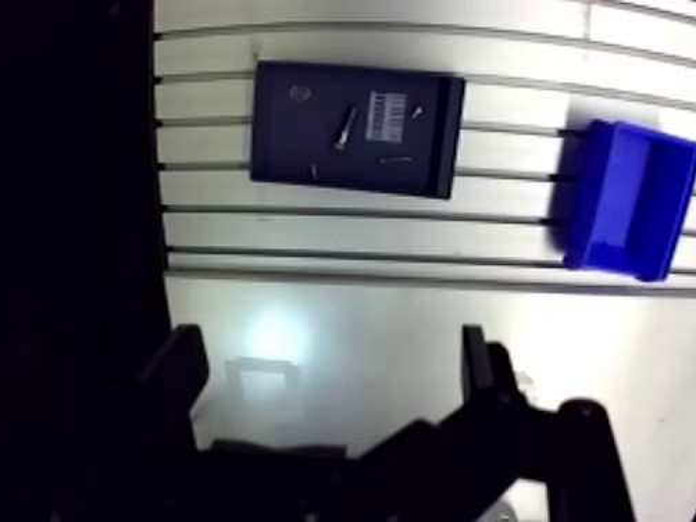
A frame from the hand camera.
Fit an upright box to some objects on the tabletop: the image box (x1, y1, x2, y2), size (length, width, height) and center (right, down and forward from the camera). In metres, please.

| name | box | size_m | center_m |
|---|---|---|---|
| black tray | [251, 62, 464, 199] | [0.208, 0.129, 0.027] | [0.004, -0.135, 0.533] |

